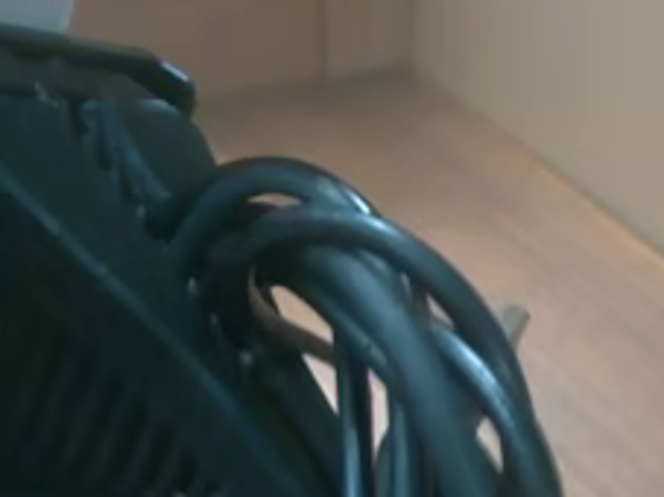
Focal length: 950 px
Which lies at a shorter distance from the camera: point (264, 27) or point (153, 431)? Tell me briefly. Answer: Point (153, 431), by the look of it.
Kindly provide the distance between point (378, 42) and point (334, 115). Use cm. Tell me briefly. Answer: Just about 11.6 centimetres.
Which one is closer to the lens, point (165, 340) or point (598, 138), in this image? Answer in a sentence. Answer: The nearer one is point (165, 340).
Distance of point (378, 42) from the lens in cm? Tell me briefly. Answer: Around 110.5 centimetres.
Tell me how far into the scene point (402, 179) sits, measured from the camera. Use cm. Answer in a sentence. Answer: I'd estimate 94.4 centimetres.
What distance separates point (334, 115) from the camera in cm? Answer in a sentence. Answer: It's roughly 105.3 centimetres from the lens.
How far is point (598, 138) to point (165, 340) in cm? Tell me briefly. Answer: roughly 81.9 centimetres
